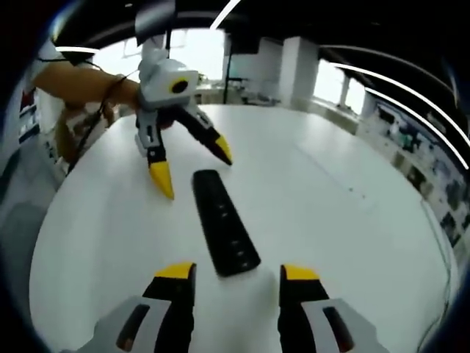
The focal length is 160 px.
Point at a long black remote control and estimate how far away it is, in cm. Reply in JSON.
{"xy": [233, 254], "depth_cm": 13.3}
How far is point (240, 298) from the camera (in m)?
0.111
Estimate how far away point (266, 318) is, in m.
0.096
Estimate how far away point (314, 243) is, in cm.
15.9
